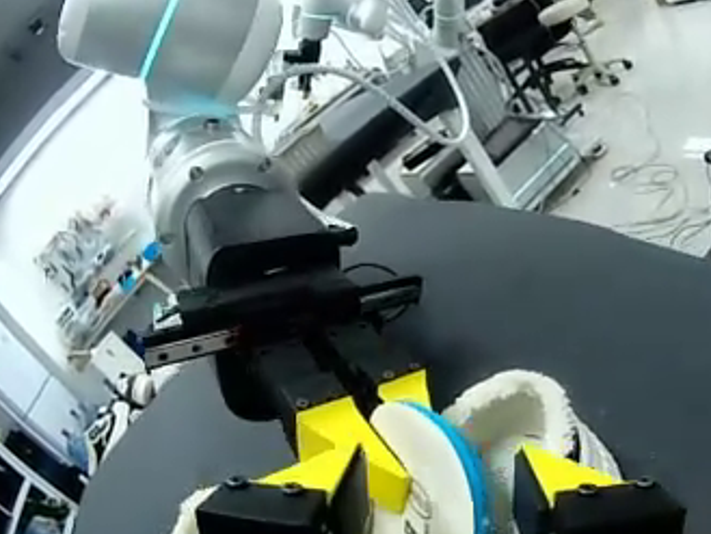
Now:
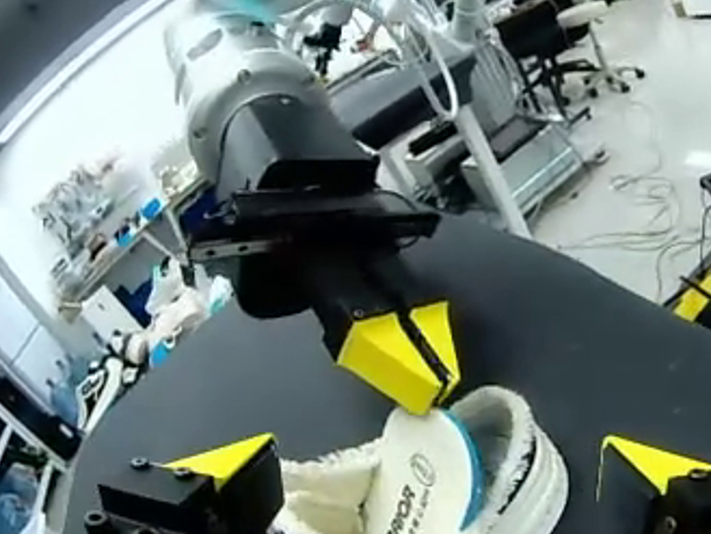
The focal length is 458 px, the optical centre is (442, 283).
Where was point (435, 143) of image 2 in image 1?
[428, 156]
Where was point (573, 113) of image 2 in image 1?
[565, 110]
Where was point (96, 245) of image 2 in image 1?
[100, 291]
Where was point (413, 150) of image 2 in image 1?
[408, 164]
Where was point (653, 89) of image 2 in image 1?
[643, 79]
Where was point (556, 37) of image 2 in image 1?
[540, 37]
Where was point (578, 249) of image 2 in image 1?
hidden
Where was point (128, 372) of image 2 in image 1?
[135, 414]
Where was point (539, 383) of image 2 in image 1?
[573, 366]
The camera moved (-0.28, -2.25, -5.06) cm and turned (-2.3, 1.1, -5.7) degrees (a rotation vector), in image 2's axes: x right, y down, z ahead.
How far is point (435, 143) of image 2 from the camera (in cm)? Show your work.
Match in image 1: (428, 156)
Lens distortion: small
With the camera's turn undone = (428, 156) rotated by (2.3, -1.1, 5.7) degrees = (433, 135)
Shift in y = 135 - 143 = -8 px, too small to triangulate
Depth ≈ 216.8 cm
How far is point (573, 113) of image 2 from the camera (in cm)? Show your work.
Match in image 1: (565, 110)
Lens distortion: too large to triangulate
Depth ≈ 247.6 cm
